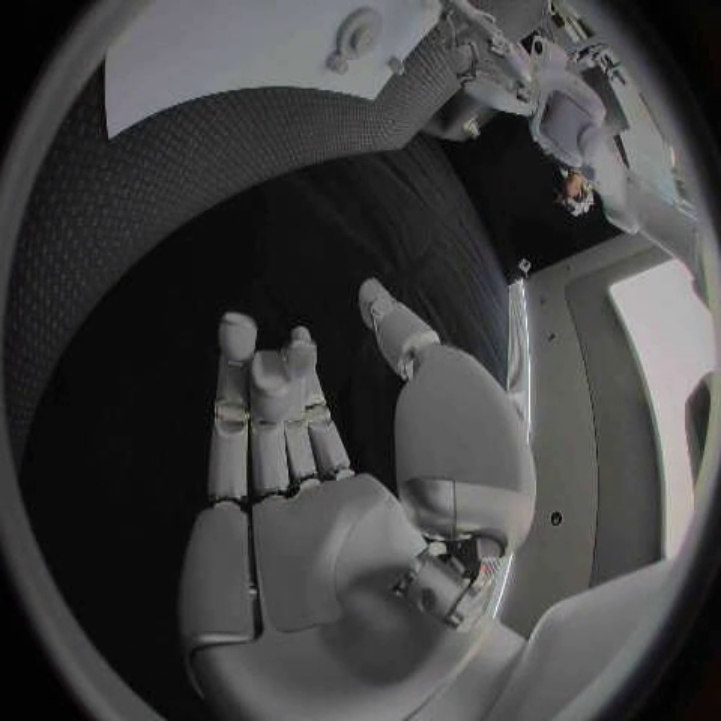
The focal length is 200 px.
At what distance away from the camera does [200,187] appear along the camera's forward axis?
16.8 cm

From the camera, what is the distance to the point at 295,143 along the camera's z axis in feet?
0.799

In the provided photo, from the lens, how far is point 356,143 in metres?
0.381

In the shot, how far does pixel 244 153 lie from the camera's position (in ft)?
0.607

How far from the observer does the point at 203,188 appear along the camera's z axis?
0.173m
